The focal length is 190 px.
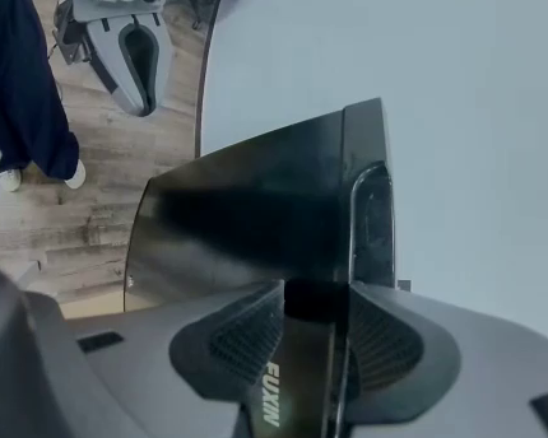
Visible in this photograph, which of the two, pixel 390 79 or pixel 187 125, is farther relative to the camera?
pixel 187 125

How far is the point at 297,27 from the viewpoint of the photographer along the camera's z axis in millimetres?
673

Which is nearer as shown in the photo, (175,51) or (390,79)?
(390,79)

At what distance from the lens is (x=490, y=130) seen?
1.035 ft

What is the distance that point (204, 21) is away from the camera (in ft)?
3.634

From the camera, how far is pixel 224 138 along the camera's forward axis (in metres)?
1.065

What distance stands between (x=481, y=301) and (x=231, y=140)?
4.360ft

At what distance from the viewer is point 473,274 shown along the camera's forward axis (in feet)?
1.376

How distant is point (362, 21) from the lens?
48.1 centimetres

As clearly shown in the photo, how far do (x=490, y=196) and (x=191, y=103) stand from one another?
1681 mm

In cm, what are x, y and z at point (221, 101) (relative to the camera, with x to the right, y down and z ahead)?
(-35.5, -71.1, 106.9)

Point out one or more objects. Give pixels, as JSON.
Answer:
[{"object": "door", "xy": [247, 220]}]

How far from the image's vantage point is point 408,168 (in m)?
0.510

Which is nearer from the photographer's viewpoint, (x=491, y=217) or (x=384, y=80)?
(x=491, y=217)

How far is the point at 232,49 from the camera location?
98.1cm

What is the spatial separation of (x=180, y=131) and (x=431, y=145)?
138.8 centimetres

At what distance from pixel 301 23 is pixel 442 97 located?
772 millimetres

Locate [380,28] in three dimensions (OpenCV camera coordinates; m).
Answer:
(0.378, -0.731, 0.448)
